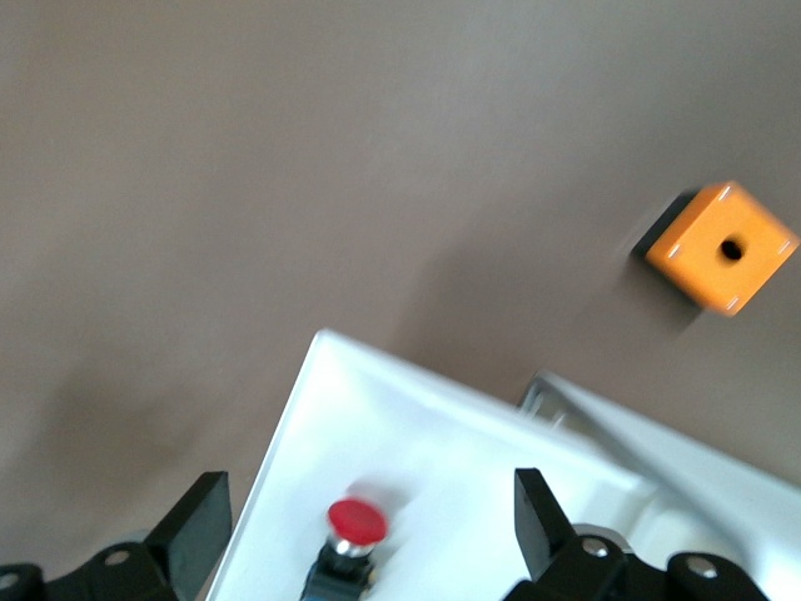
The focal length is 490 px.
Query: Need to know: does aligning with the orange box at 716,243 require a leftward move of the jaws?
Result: No.
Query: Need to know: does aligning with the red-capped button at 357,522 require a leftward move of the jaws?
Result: Yes.
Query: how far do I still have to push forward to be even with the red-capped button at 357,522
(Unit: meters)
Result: 0.115 m in the pointing direction.
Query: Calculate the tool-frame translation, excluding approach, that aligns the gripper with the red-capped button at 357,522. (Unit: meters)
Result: The gripper should go 0.016 m left and 0.086 m down.
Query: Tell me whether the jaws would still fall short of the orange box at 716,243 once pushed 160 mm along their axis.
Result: Yes.
